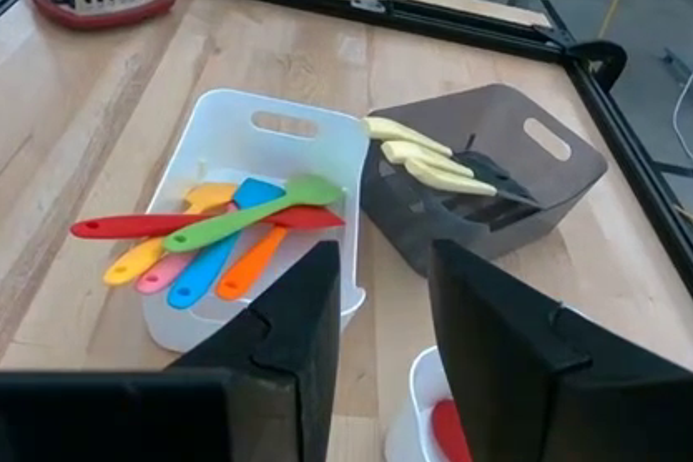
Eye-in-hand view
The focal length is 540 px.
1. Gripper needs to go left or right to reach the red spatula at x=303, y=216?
The red spatula at x=303, y=216? left.
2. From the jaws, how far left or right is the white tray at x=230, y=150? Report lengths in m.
That's 0.097 metres to the left.
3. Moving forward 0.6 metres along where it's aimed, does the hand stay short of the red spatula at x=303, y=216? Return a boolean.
false
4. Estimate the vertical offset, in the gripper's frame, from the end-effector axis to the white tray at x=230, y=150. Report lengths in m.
Shift 0.092 metres down.
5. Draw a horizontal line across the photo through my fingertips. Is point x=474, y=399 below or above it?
Point x=474, y=399 appears below the fingertips in the photo.
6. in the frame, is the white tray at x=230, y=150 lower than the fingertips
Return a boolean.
False.
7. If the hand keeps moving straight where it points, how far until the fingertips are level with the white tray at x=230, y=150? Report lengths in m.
About 0.336 metres.
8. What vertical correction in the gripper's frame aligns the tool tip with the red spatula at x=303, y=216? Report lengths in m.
Move 0.117 metres down.
